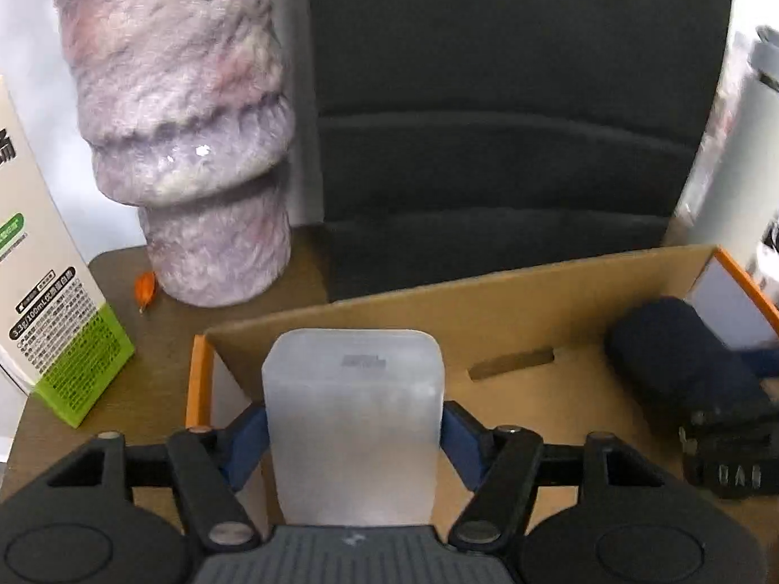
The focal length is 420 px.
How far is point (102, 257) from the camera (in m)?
0.34
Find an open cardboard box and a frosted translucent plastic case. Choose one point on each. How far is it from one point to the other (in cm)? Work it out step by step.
Open cardboard box: at (530, 289), depth ≈ 20.1 cm
Frosted translucent plastic case: at (356, 425), depth ≈ 12.9 cm
Gap in the image plane ≈ 9.9 cm
Depth gap = 20.1 − 12.9 = 7.2 cm
Distance = √(gap in the image plane² + depth gap²) = √(9.9² + 7.2²) = 12.2 cm
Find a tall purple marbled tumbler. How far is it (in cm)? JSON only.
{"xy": [191, 142], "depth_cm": 18.8}
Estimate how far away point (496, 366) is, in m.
0.23
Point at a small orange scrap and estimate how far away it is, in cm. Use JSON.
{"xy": [145, 288], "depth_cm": 29.0}
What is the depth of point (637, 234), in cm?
25.0
